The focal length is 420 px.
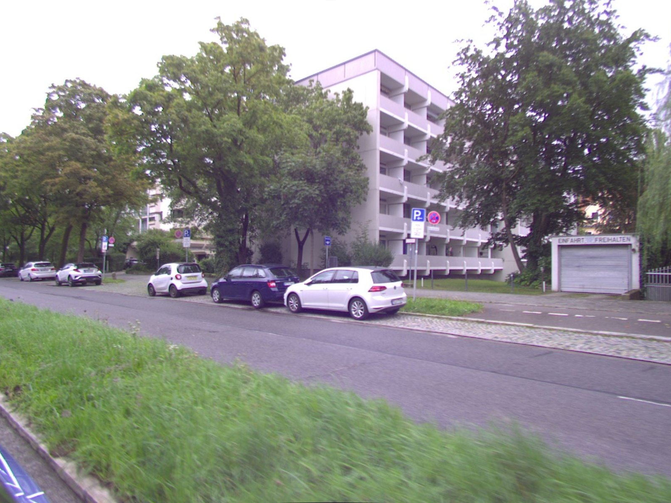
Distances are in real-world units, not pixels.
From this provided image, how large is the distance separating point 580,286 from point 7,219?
173ft

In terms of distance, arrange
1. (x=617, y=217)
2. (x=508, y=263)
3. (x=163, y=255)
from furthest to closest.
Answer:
(x=617, y=217) → (x=508, y=263) → (x=163, y=255)

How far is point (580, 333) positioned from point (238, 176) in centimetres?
1555

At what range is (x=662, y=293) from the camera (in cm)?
1795

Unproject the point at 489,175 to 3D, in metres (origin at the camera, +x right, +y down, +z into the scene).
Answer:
(8.79, -4.25, 23.88)

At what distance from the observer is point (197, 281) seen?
19358mm

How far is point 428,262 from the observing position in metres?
32.6

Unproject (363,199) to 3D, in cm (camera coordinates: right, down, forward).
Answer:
(176, -324, 2661)

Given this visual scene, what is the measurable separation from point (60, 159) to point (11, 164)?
24.1 feet

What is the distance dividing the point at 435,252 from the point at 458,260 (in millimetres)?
2516

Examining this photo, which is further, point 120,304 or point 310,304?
point 120,304

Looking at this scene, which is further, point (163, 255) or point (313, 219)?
point (163, 255)

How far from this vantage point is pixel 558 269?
2047 cm

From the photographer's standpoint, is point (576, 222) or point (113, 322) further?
point (576, 222)

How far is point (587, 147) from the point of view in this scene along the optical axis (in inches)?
759

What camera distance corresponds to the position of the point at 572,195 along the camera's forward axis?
66.2 feet

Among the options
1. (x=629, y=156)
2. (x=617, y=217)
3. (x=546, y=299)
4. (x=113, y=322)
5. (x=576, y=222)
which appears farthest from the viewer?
(x=617, y=217)

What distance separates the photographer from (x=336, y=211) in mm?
16840

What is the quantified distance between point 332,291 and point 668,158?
12669 millimetres

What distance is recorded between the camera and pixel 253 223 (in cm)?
3201

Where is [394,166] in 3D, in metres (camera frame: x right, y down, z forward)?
(4.36, -6.11, 30.97)

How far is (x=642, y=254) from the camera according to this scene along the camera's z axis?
18.3 m

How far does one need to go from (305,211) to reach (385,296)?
5.25 m
